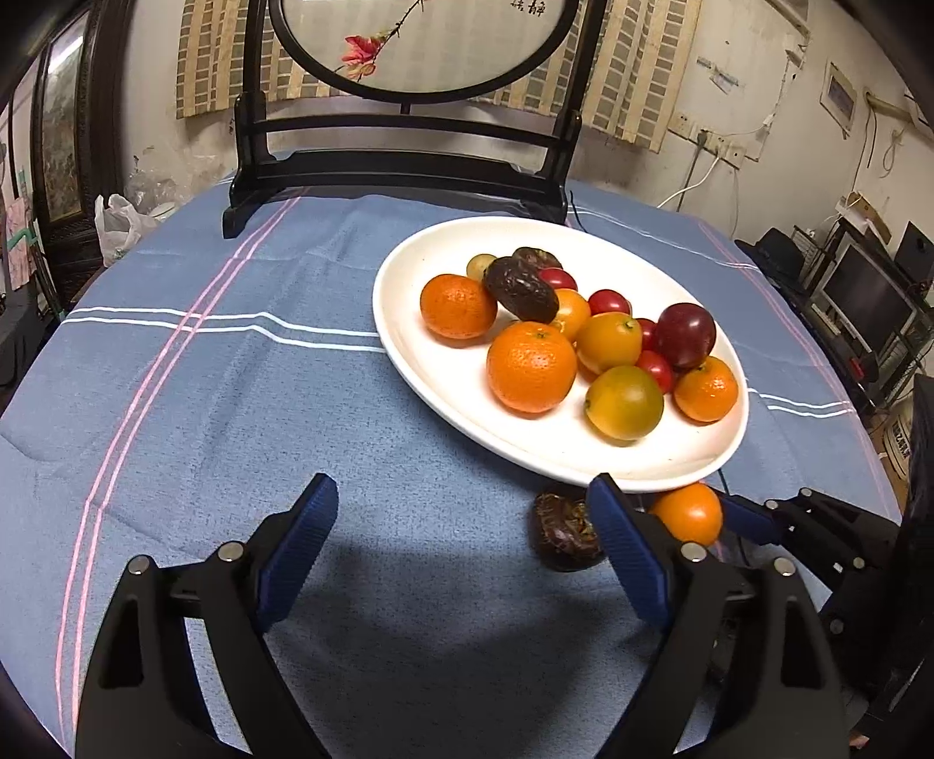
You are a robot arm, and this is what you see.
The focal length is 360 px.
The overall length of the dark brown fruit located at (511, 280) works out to 4.4 cm.
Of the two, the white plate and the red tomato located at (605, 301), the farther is the red tomato.
